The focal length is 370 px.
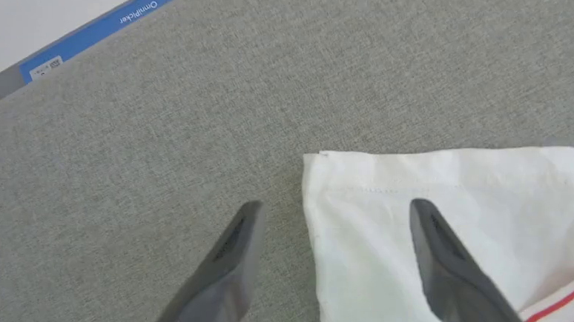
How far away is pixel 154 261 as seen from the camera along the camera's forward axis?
0.569 feet

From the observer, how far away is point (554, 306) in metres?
0.15

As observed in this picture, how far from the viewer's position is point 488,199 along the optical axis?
0.501ft

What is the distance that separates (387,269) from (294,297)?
4.5 centimetres

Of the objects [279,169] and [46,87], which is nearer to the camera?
[279,169]

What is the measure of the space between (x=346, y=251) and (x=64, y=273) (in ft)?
0.45

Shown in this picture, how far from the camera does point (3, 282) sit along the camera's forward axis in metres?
0.18

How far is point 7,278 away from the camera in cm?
18.3

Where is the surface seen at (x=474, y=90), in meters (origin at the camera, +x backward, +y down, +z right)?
(-0.164, -0.034, 0.088)

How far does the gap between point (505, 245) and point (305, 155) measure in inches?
3.91

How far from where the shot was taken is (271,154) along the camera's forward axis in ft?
0.56

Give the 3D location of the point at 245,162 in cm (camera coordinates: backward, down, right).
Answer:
(-17.3, 0.1, -1.9)

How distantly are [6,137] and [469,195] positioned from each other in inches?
9.02

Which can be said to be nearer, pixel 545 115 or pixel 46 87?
pixel 545 115

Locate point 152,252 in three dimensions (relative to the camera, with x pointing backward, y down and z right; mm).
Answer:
(-174, 43, -63)

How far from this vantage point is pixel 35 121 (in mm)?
193

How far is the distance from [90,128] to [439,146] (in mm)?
169

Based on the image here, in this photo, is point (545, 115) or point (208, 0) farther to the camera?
point (208, 0)

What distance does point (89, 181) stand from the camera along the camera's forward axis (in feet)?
0.60

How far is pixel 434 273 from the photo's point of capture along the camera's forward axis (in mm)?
77

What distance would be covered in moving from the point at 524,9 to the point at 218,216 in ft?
0.58
